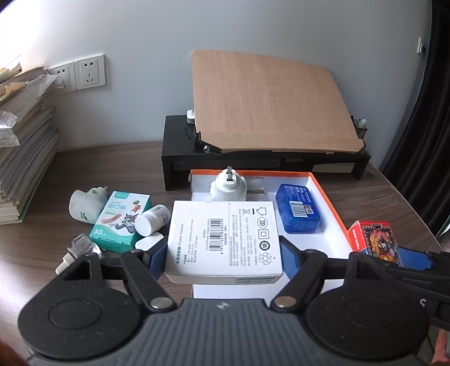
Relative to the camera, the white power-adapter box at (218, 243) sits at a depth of 130 mm.
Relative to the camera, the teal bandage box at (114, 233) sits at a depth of 257 mm.
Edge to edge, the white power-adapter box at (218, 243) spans 71 mm.
